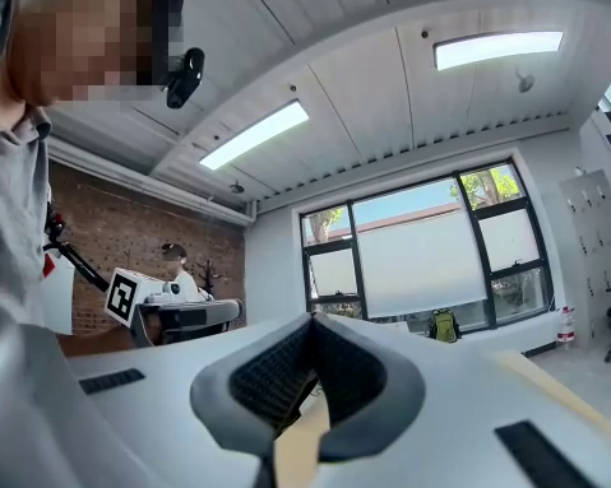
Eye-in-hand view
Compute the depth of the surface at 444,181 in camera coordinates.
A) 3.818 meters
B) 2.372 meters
B
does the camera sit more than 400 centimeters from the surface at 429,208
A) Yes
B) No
B
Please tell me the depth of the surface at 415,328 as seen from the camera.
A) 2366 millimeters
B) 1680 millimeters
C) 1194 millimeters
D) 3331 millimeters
A
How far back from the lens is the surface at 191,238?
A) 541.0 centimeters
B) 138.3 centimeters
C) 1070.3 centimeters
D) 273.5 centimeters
D
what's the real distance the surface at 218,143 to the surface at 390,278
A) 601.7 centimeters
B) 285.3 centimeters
B
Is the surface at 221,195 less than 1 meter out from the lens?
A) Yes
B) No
B
